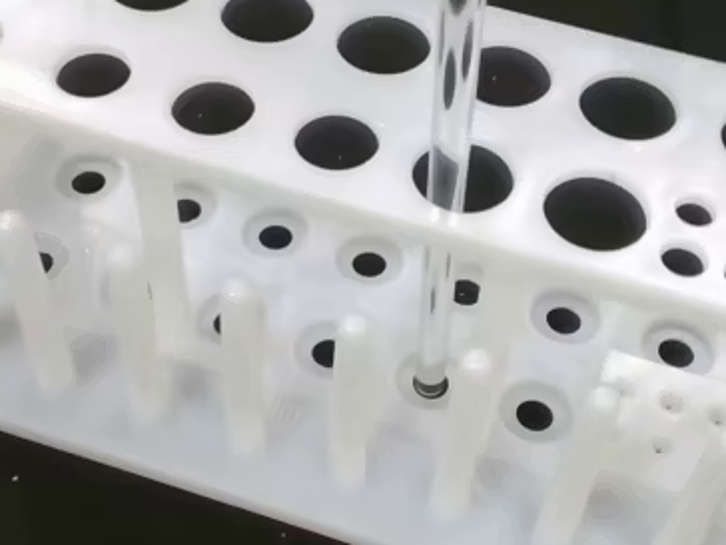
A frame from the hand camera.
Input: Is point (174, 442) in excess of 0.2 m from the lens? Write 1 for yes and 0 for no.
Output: 1
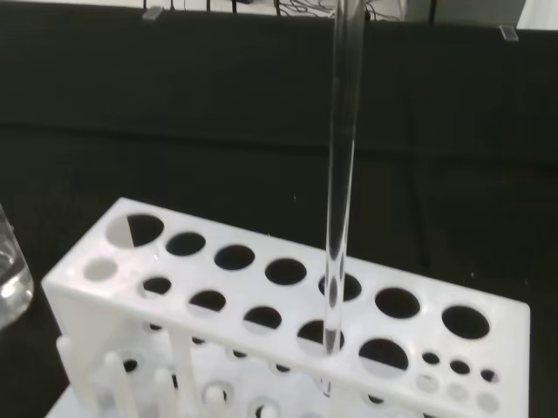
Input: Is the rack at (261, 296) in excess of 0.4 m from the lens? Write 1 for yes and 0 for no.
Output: 0
